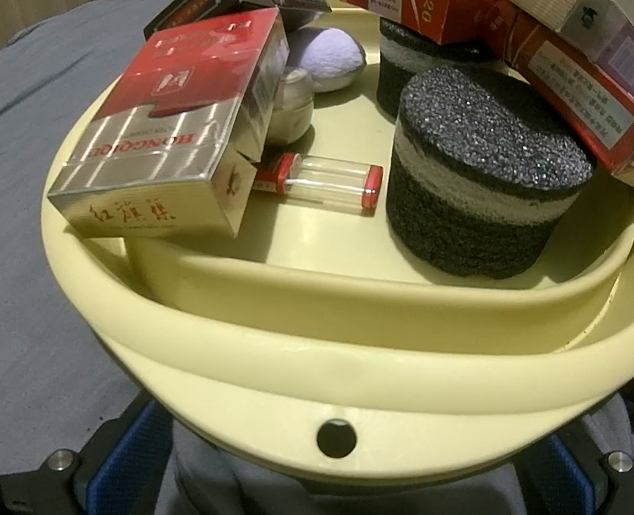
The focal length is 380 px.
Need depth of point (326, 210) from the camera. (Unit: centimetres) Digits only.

14.6

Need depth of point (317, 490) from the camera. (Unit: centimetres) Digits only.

8.7

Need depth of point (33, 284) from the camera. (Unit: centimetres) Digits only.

14.2

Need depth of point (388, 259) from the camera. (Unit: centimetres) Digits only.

13.3

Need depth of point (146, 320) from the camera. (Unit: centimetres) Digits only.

7.3

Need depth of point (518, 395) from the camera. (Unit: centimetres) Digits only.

6.0

